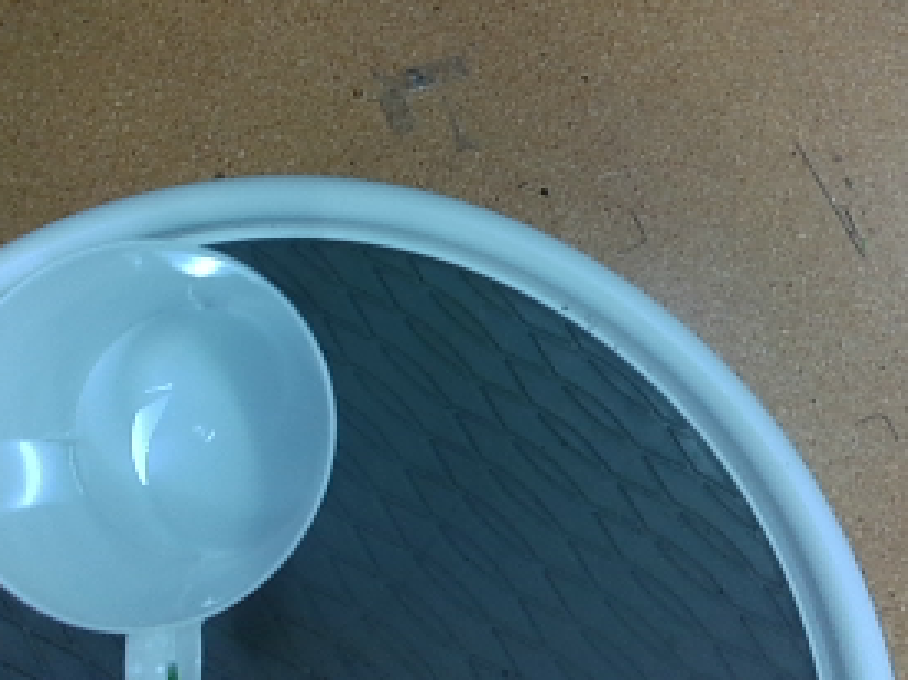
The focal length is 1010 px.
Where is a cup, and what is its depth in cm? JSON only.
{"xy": [140, 417], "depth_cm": 25.6}
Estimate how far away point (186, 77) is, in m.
0.47
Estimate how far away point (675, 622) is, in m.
0.26
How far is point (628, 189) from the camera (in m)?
0.46
